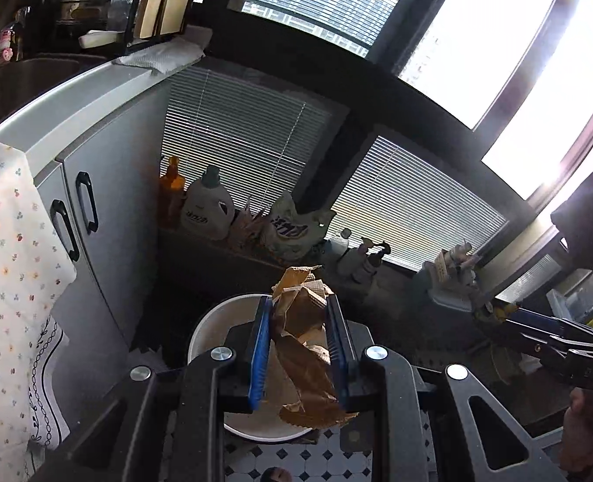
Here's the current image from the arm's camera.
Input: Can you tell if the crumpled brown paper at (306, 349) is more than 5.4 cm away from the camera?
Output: yes
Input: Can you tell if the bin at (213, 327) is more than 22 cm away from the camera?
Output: yes
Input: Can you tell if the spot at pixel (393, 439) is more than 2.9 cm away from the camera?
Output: yes
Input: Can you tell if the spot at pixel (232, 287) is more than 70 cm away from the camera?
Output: yes
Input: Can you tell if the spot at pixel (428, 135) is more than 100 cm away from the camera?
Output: no
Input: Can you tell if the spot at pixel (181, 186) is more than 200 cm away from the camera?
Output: no
